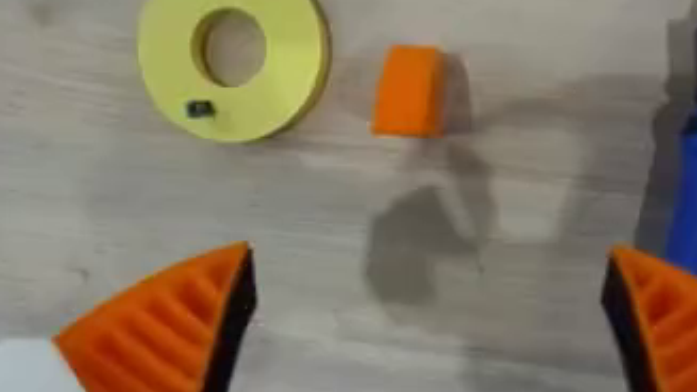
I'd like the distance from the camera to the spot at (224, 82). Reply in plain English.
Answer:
Roughly 15.4 inches from the viewpoint.
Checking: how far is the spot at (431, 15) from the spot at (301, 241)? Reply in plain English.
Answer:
About 5.0 inches apart.
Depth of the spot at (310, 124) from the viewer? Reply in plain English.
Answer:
I'd say 15.2 inches.
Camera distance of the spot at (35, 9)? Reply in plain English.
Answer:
The camera is 16.1 inches from the spot at (35, 9).
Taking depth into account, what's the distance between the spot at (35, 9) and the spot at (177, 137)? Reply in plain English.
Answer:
About 3.8 inches.
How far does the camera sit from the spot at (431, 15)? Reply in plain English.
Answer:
14.7 inches, roughly.
